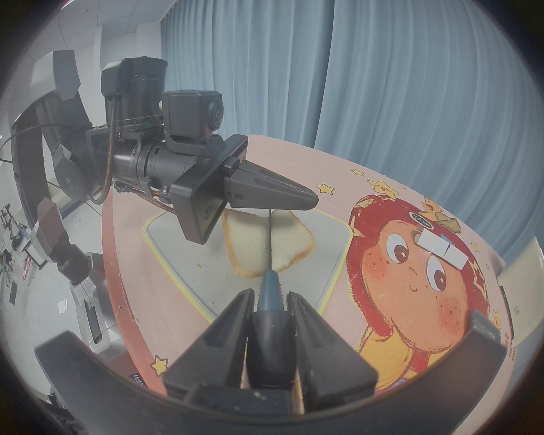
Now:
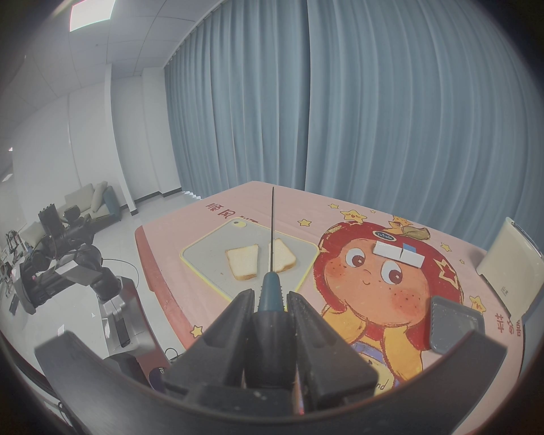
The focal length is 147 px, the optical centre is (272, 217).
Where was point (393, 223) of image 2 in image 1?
[426, 206]
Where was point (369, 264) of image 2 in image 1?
[414, 259]
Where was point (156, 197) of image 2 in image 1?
hidden
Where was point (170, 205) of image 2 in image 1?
hidden
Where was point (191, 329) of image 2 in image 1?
[152, 361]
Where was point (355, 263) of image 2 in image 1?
[398, 257]
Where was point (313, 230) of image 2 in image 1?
[338, 200]
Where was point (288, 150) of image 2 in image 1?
[297, 106]
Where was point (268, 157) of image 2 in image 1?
[273, 113]
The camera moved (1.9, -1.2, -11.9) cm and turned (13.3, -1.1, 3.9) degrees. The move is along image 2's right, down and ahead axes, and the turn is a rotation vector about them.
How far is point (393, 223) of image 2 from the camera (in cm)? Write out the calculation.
In image 1: (426, 206)
Lens distortion: too large to triangulate
Depth by eye ≈ 37.9 cm
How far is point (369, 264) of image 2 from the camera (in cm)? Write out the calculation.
In image 1: (414, 259)
Lens distortion: too large to triangulate
Depth by eye ≈ 25.7 cm
